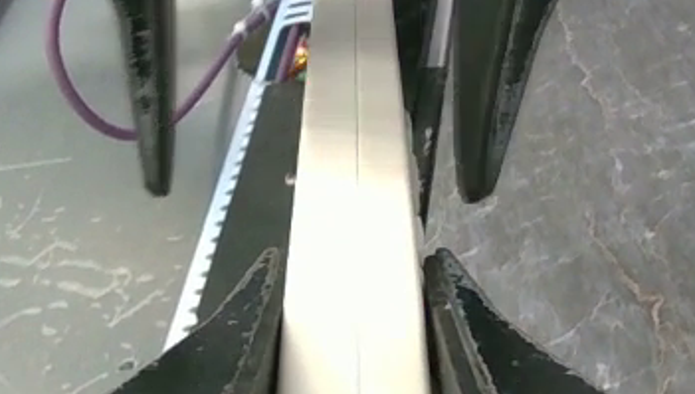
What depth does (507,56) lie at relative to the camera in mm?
163

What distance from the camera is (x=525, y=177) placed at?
0.435m

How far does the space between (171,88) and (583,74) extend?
34.6cm

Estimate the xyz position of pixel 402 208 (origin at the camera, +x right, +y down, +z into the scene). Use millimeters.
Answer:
(9, 2, 132)

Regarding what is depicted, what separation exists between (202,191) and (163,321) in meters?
0.086

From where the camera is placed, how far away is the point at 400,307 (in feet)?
0.374

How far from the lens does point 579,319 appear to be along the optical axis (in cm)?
37.8

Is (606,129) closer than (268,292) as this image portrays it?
No

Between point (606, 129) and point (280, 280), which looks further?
point (606, 129)

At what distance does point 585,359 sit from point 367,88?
0.243 m

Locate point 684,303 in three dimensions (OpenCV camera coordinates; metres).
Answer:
(0.145, 0.046, 0.366)

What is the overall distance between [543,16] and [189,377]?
0.337 ft

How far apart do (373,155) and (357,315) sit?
3.9 cm

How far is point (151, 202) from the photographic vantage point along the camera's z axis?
1.692 ft

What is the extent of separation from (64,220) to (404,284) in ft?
1.483

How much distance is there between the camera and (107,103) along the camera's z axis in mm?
590

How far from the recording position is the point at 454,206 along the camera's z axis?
440mm

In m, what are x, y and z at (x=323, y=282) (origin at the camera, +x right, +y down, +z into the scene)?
(-0.003, 0.012, 0.119)

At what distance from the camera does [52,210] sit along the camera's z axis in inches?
21.31

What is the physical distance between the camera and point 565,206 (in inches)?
16.38
